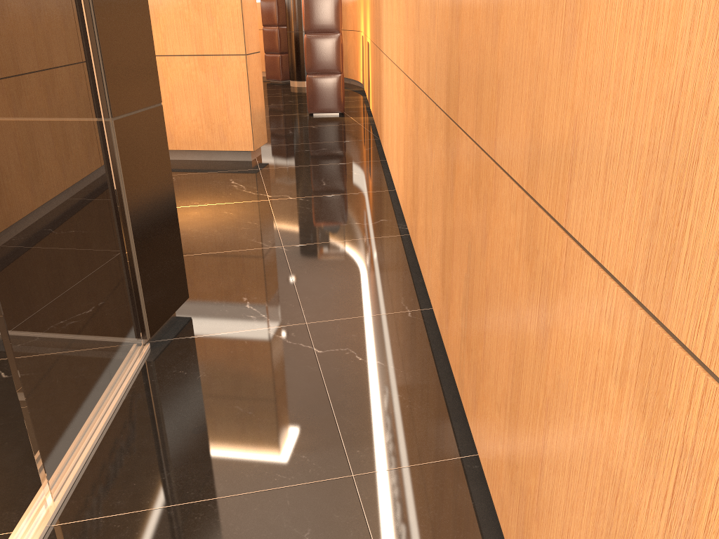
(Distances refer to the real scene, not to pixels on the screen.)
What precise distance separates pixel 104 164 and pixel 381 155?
3.91 metres

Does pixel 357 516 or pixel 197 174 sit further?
pixel 197 174

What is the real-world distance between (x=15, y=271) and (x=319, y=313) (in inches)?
56.9

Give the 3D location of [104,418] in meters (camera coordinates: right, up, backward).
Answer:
(-0.85, -0.50, -2.09)

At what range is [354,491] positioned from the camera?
1780 mm

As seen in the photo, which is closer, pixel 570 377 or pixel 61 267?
pixel 570 377

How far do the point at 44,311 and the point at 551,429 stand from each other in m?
1.37

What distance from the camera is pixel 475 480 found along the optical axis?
5.95ft

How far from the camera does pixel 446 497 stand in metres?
1.75

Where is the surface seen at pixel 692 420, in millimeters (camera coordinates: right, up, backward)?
(346, -156, -647)

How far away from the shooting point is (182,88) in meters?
5.54

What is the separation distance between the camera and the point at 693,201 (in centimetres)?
63

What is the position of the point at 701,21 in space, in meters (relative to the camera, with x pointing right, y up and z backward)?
(0.34, 0.24, -0.61)

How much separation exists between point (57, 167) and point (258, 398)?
100 cm

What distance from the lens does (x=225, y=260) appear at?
346cm

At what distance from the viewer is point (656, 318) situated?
0.73 meters

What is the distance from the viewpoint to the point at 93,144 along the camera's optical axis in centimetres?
209

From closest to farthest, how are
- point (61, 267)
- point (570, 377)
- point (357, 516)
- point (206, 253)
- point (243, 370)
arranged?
point (570, 377)
point (357, 516)
point (61, 267)
point (243, 370)
point (206, 253)

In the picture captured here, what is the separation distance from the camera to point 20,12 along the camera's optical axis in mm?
1634

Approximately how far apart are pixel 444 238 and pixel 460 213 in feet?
1.15

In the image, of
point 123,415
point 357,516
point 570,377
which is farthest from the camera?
point 123,415

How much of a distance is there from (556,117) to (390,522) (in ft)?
3.79

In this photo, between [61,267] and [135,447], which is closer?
[61,267]
